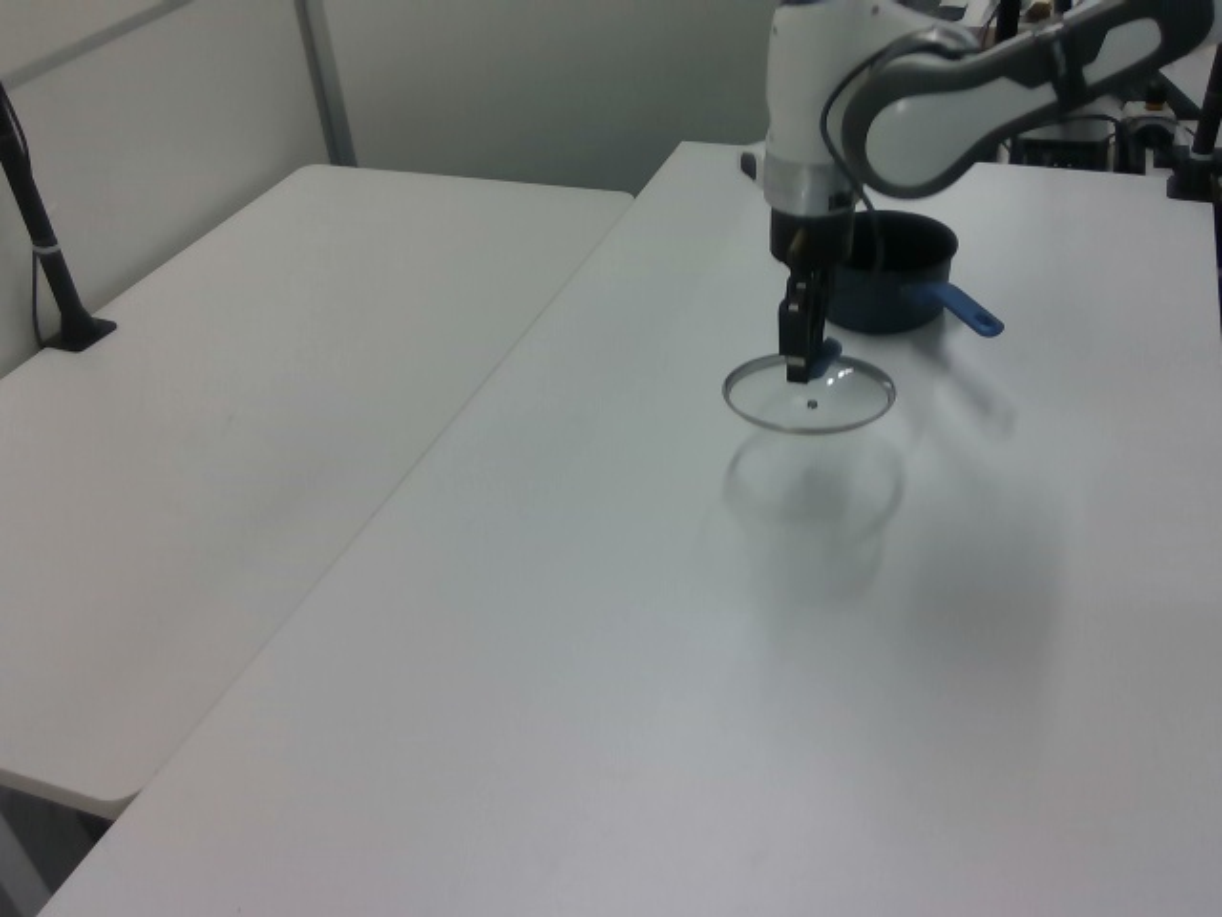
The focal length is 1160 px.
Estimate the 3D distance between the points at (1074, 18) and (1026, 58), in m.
0.040
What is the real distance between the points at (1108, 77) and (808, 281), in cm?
30.9
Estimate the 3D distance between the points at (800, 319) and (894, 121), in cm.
23.0
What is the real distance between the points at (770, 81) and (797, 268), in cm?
16.7
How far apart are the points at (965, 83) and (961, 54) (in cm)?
7.8
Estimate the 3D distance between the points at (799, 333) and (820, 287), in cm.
5.1
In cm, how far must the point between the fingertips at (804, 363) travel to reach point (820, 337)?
3.3
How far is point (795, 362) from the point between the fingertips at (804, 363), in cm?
4.8
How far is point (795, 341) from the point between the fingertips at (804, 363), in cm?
6.8
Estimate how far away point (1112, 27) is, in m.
0.797
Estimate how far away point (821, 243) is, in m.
1.027
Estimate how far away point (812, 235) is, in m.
1.023
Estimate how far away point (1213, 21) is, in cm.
79.7
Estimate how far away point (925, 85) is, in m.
0.842
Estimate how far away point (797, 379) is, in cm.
111.3
